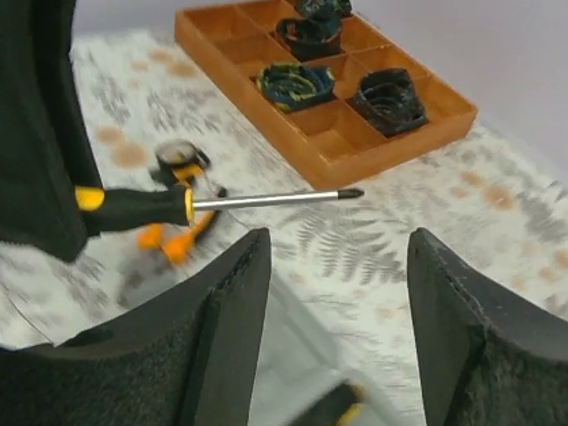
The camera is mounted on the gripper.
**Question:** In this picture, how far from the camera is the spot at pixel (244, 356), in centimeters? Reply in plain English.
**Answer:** In this image, the depth of the spot at pixel (244, 356) is roughly 11.5cm.

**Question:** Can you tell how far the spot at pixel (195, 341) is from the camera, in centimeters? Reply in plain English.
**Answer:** The z-distance from the camera to the spot at pixel (195, 341) is 8.1cm.

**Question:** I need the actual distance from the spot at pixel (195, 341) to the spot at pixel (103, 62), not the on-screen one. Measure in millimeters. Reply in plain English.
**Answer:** Measured in 3D, the distance from the spot at pixel (195, 341) to the spot at pixel (103, 62) is 681mm.

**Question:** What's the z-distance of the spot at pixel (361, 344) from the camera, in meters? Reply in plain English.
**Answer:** From where the picture was taken, the spot at pixel (361, 344) is about 0.465m away.

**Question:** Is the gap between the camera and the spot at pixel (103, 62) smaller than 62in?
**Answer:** Yes

